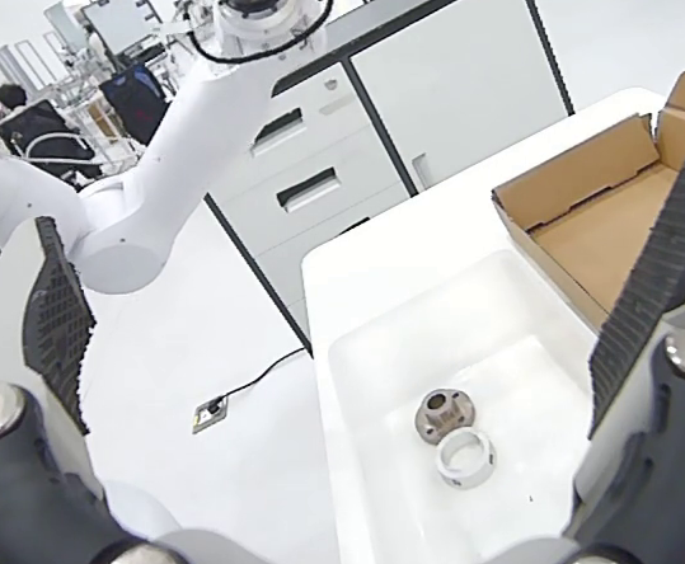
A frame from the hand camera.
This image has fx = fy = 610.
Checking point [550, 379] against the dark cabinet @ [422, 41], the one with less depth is point [550, 379].
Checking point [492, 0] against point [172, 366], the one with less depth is point [492, 0].
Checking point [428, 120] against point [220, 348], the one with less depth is point [428, 120].
